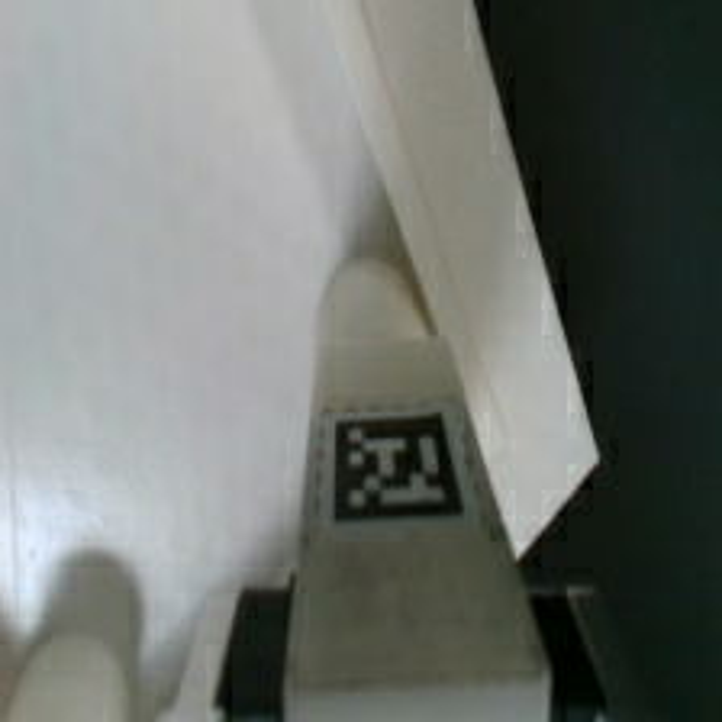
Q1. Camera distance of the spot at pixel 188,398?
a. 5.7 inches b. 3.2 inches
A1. a.

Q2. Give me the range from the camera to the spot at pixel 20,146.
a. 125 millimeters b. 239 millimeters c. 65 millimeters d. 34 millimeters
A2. a.

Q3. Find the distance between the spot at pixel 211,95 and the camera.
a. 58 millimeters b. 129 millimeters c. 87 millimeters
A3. b.

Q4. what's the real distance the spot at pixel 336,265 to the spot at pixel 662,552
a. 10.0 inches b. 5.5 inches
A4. b.

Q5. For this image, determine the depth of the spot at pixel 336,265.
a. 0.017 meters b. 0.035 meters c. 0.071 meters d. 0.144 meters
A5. d.

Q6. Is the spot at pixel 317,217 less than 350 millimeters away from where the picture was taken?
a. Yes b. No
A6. a.

